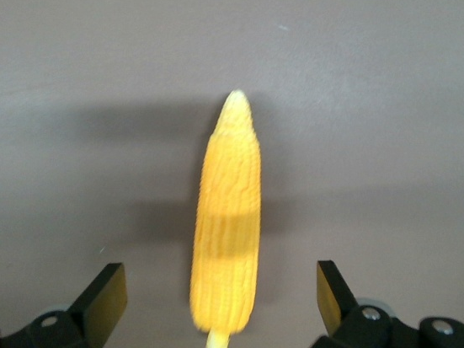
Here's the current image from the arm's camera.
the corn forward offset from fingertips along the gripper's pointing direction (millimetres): 61
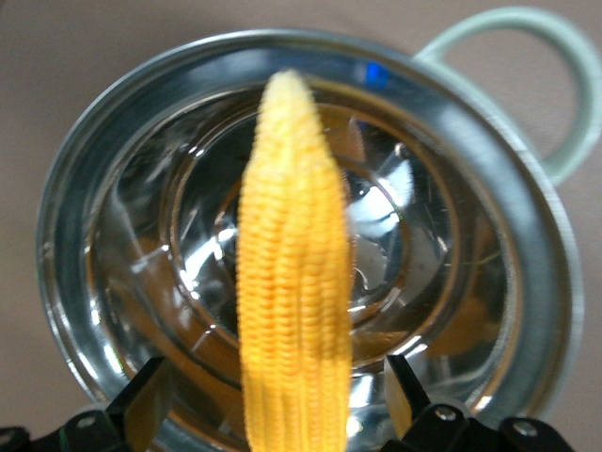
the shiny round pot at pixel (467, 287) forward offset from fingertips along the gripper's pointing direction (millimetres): 50
